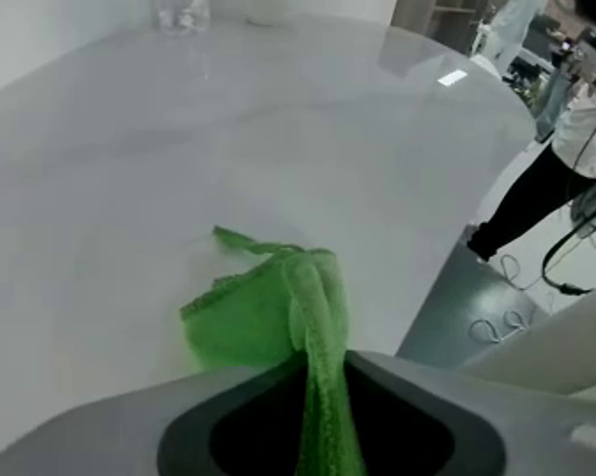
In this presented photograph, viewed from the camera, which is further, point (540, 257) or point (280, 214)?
point (540, 257)

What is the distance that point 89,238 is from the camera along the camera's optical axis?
0.460 feet

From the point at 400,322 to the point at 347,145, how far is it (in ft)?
0.444

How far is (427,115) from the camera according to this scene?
0.770 feet

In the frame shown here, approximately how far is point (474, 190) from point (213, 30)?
0.400m

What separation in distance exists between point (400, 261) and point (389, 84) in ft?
0.755

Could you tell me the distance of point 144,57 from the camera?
26.8 centimetres

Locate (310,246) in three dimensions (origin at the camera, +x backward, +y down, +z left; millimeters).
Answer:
(-146, 5, -7)

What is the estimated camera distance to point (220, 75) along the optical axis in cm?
24.5

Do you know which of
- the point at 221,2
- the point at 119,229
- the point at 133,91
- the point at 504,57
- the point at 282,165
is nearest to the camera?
the point at 119,229

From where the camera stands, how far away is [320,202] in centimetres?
16.3

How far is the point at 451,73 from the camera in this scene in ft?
1.045

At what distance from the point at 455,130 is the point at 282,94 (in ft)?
0.575

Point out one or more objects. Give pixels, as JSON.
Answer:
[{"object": "white oval tabletop", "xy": [32, 250]}, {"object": "green cloth", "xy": [283, 312]}]

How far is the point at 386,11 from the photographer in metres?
0.698

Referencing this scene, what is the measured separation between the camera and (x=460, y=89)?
0.289 meters

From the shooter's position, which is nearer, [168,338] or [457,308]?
[168,338]

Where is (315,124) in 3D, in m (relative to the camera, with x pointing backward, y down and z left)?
(-0.208, -0.093, -0.013)
